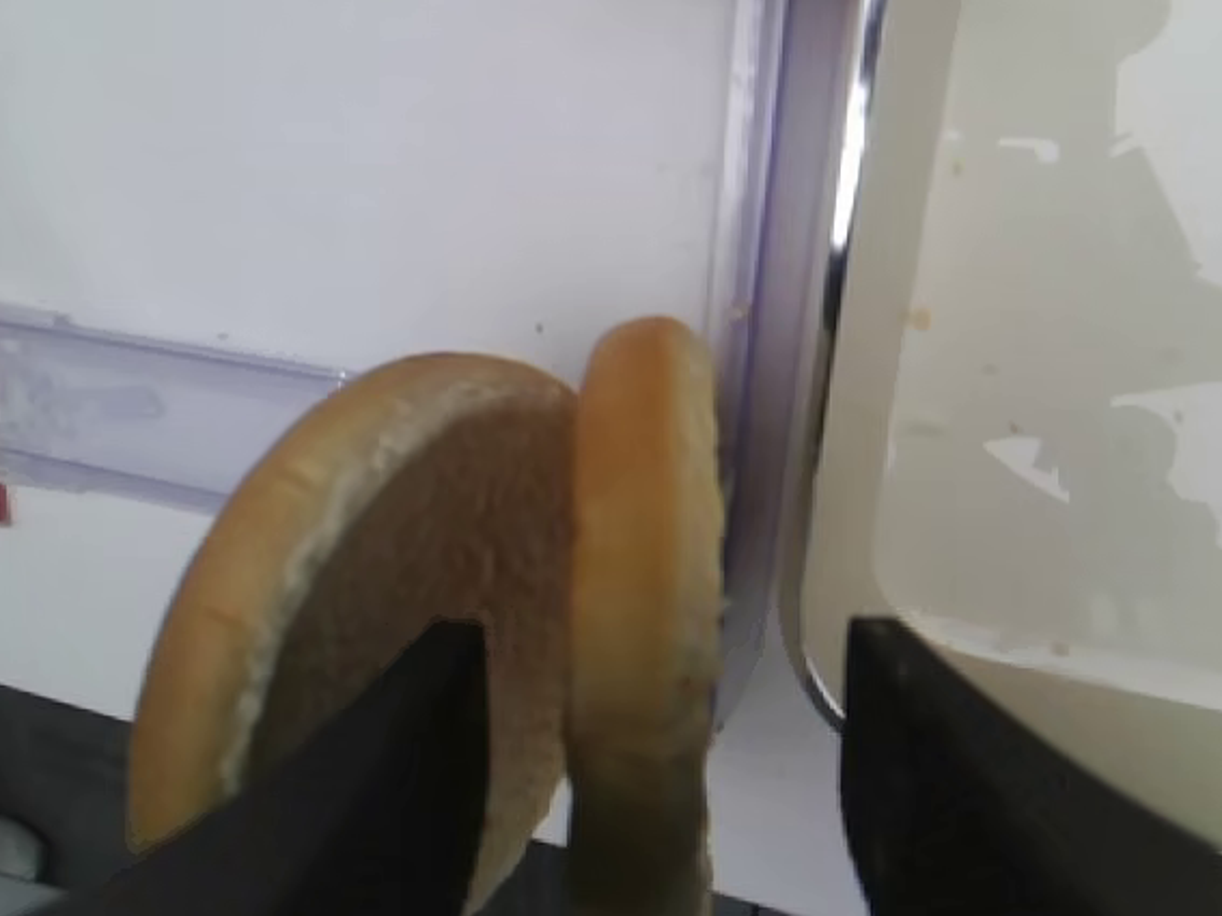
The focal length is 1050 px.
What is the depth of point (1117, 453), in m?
0.163
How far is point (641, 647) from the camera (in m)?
0.104
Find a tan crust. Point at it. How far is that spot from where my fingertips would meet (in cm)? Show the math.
Where the fingertips would meet: at (666, 696), depth ~ 12.1 cm
Tan crust: at (647, 507), depth ~ 11.1 cm
Ahead = object depth - fingertip depth = 11.1 - 12.1 = -1.0 cm
Right of the fingertips ~ -0.2 cm
Down from the fingertips ~ -2.2 cm
Total distance = sqrt(ahead**2 + right**2 + down**2) = sqrt((-1.0)**2 + (-0.2)**2 + (-2.2)**2) = 2.4 cm
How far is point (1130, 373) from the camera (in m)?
0.158
